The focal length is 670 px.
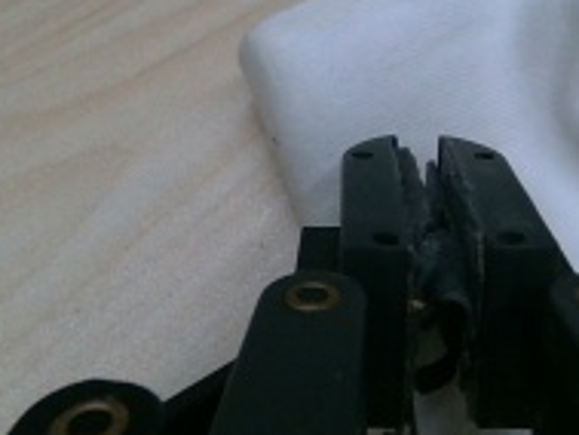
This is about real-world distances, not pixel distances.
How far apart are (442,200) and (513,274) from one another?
20mm

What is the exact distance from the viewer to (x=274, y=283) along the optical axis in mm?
71

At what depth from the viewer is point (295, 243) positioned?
4.57 inches

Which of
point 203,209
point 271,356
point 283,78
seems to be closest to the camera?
point 271,356

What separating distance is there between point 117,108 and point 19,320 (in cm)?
4.3

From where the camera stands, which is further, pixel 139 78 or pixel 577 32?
pixel 139 78

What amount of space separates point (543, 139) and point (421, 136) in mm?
20

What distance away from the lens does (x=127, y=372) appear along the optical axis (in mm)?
110

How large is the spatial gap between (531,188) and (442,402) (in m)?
0.033

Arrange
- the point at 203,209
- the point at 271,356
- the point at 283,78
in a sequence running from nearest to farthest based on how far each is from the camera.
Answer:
the point at 271,356 < the point at 283,78 < the point at 203,209

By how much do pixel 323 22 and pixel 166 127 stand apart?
0.146ft

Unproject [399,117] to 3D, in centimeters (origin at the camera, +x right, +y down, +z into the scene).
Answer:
(1.6, -1.5, 9.5)

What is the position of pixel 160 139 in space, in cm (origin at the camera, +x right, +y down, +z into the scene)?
(-2.4, -1.5, 12.8)

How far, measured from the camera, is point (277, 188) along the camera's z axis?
12.1 cm

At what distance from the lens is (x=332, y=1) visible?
0.098 meters

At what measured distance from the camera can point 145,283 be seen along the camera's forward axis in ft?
0.381

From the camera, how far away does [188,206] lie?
0.399ft

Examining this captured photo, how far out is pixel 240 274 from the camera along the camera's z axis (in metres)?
0.115

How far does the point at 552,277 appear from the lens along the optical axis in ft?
0.233

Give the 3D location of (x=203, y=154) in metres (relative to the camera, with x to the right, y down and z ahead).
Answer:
(-0.016, -0.012, 0.126)

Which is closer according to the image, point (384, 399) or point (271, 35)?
point (384, 399)

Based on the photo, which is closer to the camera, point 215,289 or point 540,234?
point 540,234

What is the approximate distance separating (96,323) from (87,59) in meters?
0.056
